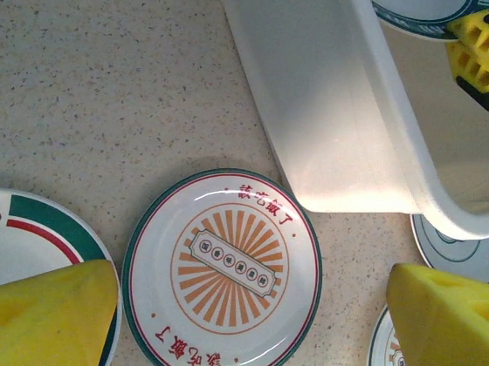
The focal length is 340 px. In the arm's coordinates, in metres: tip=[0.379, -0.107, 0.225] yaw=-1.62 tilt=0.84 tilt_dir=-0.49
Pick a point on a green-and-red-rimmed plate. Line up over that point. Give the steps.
Green-and-red-rimmed plate: pixel (22, 235)
Where the gripper would land: (143, 259)
Gap right in the picture ≈ -0.087 m
Gap up in the picture ≈ 0.017 m
Picture right, in the arm's axes = (cos(yaw), sin(yaw)) = (cos(-1.62), sin(-1.62)) = (-0.049, -0.999)
Picture up, in the arm's axes = (-sin(yaw), cos(yaw)) = (0.999, -0.049)
Move = gap right · picture right + gap up · picture up = -0.087 · (-0.049, -0.999) + 0.017 · (0.999, -0.049) = (0.021, 0.086) m
Target = tip + move = (0.379, -0.107) + (0.021, 0.086) = (0.400, -0.021) m
Distance to move = √(0.021² + 0.086²) = 0.089 m
Lined up before the move (within 0.02 m)? 0.089 ≥ 0.02, so no
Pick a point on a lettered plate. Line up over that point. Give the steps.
Lettered plate: pixel (222, 270)
Where the gripper would land: (143, 259)
Gap right in the picture ≈ 0.069 m
Gap up in the picture ≈ -0.010 m
Picture right, in the arm's axes = (cos(yaw), sin(yaw)) = (cos(-1.62), sin(-1.62)) = (-0.049, -0.999)
Picture up, in the arm's axes = (-sin(yaw), cos(yaw)) = (0.999, -0.049)
Move = gap right · picture right + gap up · picture up = 0.069 · (-0.049, -0.999) + (-0.010) · (0.999, -0.049) = (-0.013, -0.068) m
Target = tip + move = (0.379, -0.107) + (-0.013, -0.068) = (0.366, -0.175) m
Distance to move = √((-0.013)² + (-0.068)²) = 0.069 m
Lined up before the move (within 0.02 m)? 0.069 ≥ 0.02, so no
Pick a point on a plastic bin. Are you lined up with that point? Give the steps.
Plastic bin: pixel (373, 131)
Where the gripper would land: (143, 259)
Gap right in the picture ≈ 0.118 m
Gap up in the picture ≈ 0.083 m
Picture right, in the arm's axes = (cos(yaw), sin(yaw)) = (cos(-1.62), sin(-1.62)) = (-0.049, -0.999)
Picture up, in the arm's axes = (-sin(yaw), cos(yaw)) = (0.999, -0.049)
Move = gap right · picture right + gap up · picture up = 0.118 · (-0.049, -0.999) + 0.083 · (0.999, -0.049) = (0.077, -0.122) m
Target = tip + move = (0.379, -0.107) + (0.077, -0.122) = (0.456, -0.229) m
Distance to move = √(0.077² + (-0.122)²) = 0.144 m
Lined up (within 0.02 m)? 0.144 ≥ 0.02, so no
